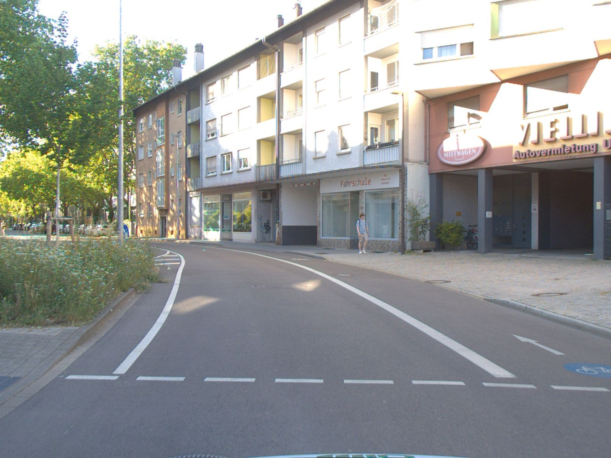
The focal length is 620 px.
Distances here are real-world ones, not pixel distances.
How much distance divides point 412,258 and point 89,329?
1795 cm

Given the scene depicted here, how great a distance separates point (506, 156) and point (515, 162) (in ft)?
1.61

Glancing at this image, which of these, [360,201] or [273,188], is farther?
[273,188]

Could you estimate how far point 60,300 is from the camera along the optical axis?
363 inches

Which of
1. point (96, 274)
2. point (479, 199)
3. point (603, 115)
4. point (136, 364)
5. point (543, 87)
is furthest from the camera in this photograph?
point (479, 199)

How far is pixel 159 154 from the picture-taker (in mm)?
59999

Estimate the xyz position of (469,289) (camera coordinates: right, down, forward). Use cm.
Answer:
(425, 149, 1582)

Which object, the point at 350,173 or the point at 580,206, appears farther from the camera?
the point at 350,173

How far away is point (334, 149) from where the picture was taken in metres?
34.0

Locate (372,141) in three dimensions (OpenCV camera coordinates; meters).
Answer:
(3.45, -4.32, 31.62)

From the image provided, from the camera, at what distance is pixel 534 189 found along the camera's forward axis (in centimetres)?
2833

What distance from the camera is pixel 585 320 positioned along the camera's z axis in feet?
35.0

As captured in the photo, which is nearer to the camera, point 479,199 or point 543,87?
point 543,87

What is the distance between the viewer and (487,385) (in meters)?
6.66

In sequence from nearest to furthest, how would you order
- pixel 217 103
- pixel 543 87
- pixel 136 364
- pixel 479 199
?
pixel 136 364 < pixel 543 87 < pixel 479 199 < pixel 217 103

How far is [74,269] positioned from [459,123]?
20670mm

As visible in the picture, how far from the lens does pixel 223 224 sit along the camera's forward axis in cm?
4793

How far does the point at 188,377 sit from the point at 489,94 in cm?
2226

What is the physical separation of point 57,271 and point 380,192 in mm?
23514

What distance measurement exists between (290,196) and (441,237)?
42.6ft

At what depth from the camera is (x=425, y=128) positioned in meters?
29.5

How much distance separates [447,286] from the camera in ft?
54.4

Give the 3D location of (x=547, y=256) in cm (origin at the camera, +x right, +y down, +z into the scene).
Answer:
(923, 101, 2316)
